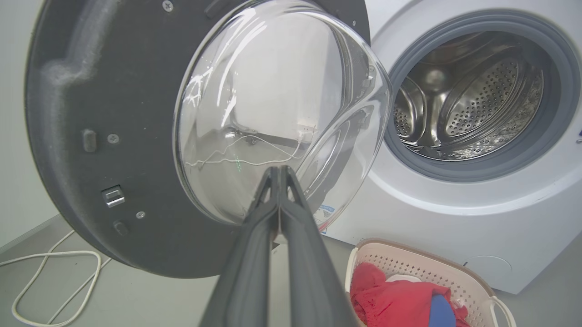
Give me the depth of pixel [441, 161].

509 millimeters

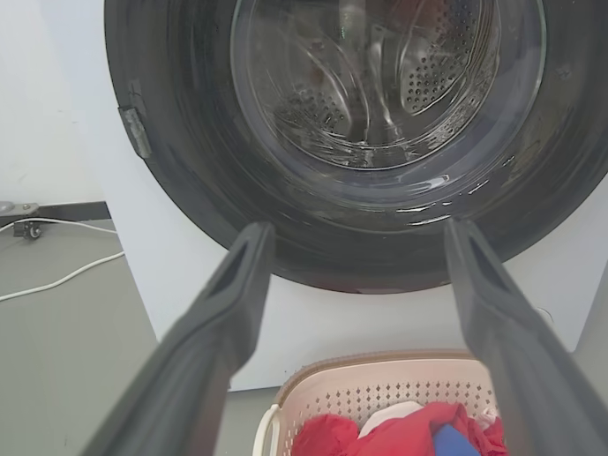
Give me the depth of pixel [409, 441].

450 millimeters

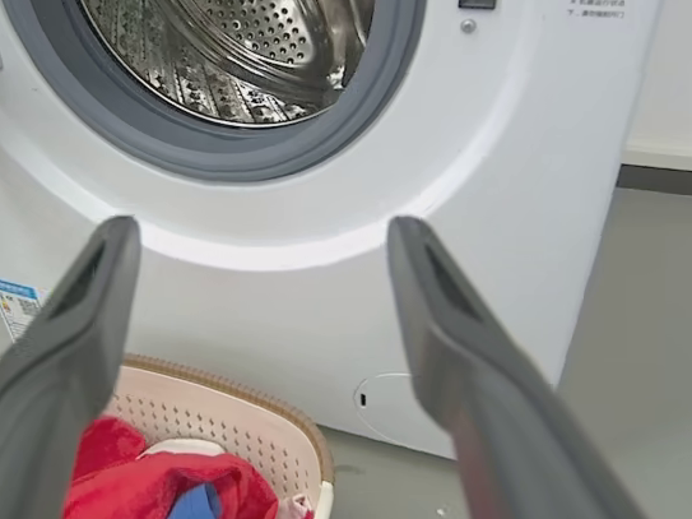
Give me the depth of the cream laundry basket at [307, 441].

535 millimeters

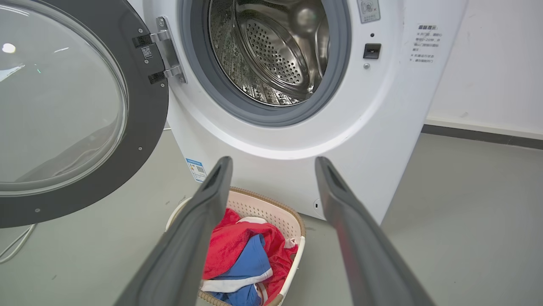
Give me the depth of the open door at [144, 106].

446 millimeters

